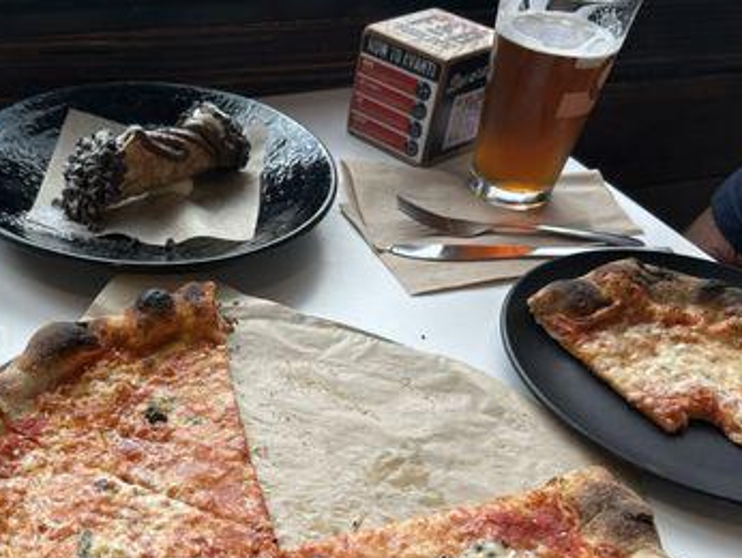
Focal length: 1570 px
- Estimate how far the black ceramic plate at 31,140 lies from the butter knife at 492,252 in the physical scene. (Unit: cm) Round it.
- As the crow flies, the butter knife at 492,252 to the black ceramic plate at 31,140 is 30 cm.
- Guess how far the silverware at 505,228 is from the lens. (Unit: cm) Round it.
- The camera is separated from the silverware at 505,228 by 98 cm.
